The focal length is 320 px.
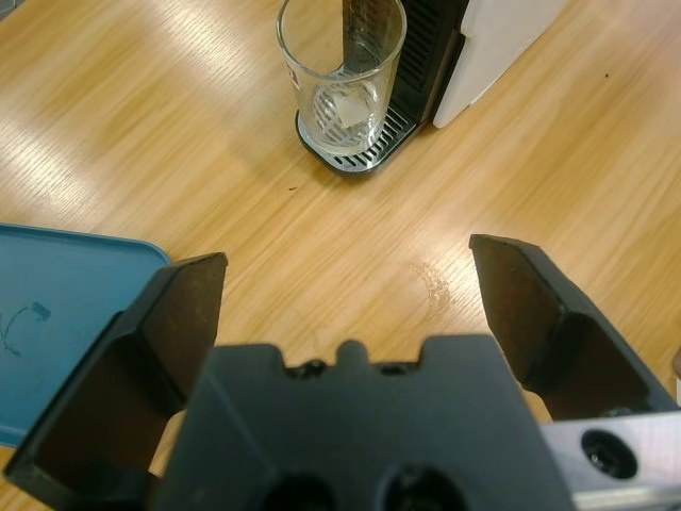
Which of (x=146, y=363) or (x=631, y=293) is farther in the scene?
(x=631, y=293)

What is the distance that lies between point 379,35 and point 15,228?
32.7cm

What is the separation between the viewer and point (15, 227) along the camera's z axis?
0.847 ft

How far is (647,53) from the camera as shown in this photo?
0.981ft

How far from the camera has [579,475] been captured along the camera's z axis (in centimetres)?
4.3

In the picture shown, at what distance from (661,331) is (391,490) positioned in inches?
13.23

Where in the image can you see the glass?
[344,69]

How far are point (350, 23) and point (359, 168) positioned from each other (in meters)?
0.096

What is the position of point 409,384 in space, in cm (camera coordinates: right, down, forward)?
(1.0, 1.7, 5.0)

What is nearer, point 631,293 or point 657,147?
point 631,293

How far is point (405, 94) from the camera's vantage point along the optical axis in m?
0.241

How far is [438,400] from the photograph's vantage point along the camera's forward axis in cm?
4.8

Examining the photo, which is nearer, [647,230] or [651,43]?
[647,230]

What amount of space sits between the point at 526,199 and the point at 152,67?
361mm

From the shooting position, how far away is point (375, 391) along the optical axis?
0.050m

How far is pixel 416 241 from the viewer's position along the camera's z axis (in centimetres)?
26.8

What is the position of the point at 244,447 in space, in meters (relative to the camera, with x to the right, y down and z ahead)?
(-0.014, 0.024, 0.043)

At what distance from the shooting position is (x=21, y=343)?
24.9cm
